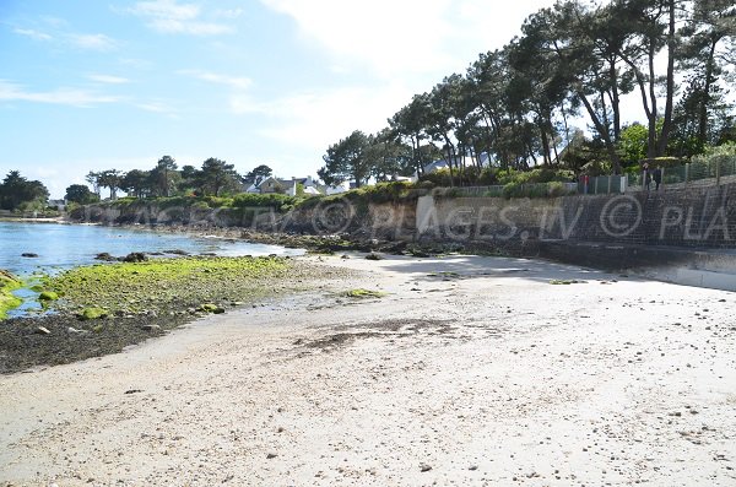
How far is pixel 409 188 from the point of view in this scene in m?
57.5

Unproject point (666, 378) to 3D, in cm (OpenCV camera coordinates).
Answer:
(426, 193, 790)

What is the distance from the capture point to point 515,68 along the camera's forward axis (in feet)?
123

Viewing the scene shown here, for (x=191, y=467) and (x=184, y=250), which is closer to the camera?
(x=191, y=467)

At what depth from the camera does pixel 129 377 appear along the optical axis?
9562 mm

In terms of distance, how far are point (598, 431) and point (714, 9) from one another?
99.8 ft

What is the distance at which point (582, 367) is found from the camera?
343 inches

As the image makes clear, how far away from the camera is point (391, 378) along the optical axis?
28.3ft

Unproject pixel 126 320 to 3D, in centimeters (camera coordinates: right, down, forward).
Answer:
(-639, 205, 1467)

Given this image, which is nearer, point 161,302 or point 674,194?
point 161,302

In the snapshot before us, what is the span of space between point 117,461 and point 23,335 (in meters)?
8.65

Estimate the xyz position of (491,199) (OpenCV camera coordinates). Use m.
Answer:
(9.84, -3.53, 44.19)

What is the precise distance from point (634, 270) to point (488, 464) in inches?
764

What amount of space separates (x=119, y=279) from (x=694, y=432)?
21.8 m

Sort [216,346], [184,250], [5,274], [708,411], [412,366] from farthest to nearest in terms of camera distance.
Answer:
[184,250] > [5,274] > [216,346] > [412,366] > [708,411]

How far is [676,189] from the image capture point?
83.0 ft

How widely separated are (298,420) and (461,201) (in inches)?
1689

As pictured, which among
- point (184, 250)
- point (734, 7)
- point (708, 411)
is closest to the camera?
point (708, 411)

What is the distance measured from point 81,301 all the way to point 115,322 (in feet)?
13.6

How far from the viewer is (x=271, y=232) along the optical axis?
75.8 m

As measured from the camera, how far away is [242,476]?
18.4ft

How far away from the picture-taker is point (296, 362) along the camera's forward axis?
9.93 meters
